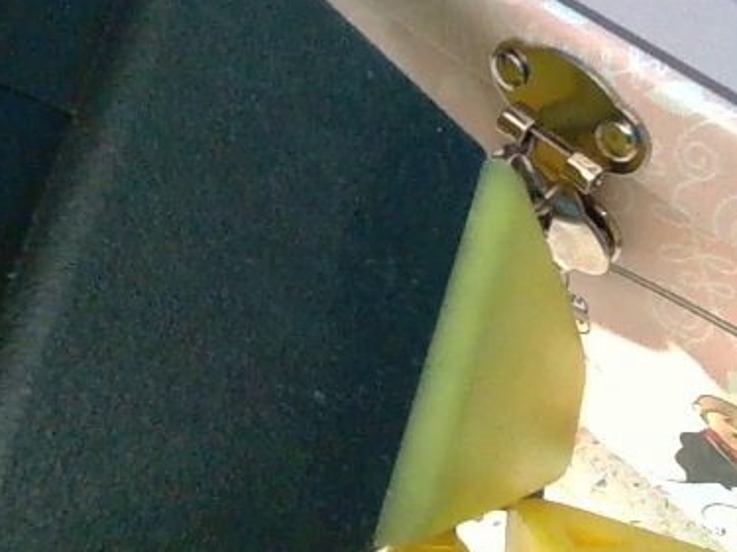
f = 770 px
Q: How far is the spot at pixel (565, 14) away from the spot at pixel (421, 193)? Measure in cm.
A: 3.5
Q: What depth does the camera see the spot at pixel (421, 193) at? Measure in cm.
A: 6.5
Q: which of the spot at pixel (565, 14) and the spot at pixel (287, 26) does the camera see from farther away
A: spot at pixel (565, 14)
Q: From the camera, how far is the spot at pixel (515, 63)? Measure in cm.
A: 9.4
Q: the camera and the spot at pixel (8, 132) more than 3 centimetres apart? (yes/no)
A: Yes
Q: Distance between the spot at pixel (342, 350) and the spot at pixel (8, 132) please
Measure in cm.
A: 3.1
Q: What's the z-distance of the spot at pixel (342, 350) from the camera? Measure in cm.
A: 6.2
